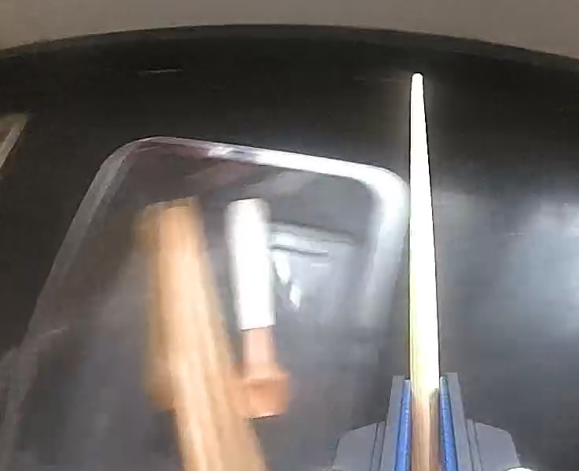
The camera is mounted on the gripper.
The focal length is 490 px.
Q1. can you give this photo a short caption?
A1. gripper holding a pale tapered stick by a tray

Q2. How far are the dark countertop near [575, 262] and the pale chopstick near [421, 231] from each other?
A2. 20.7 cm.

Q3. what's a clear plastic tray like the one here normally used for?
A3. holding or carrying small items

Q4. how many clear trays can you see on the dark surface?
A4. there's one clear tray.

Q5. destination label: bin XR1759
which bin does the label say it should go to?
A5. bin XR1759

